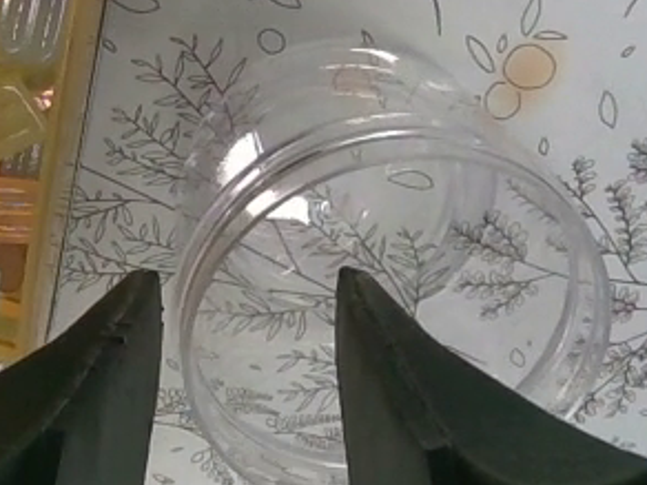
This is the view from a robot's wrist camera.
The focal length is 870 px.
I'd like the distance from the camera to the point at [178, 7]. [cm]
approx. 18.9 centimeters

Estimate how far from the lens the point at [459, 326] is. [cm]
approx. 24.4 centimeters

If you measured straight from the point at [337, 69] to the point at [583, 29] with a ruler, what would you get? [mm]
approx. 58 millimeters

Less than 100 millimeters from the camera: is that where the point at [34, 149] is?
no

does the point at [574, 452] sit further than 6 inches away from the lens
no

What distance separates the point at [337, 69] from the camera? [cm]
approx. 20.2 centimeters

